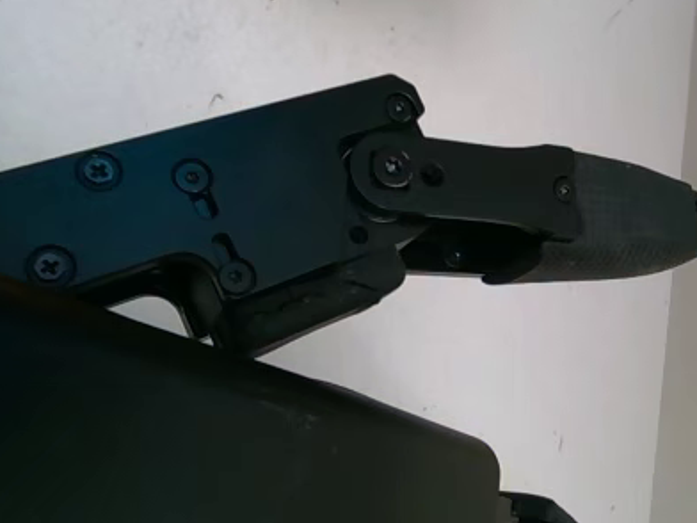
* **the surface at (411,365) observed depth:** 31cm
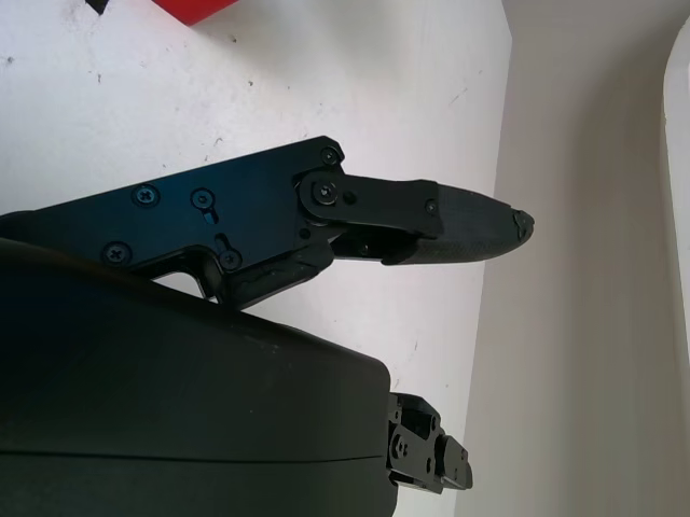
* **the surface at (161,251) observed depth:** 7cm
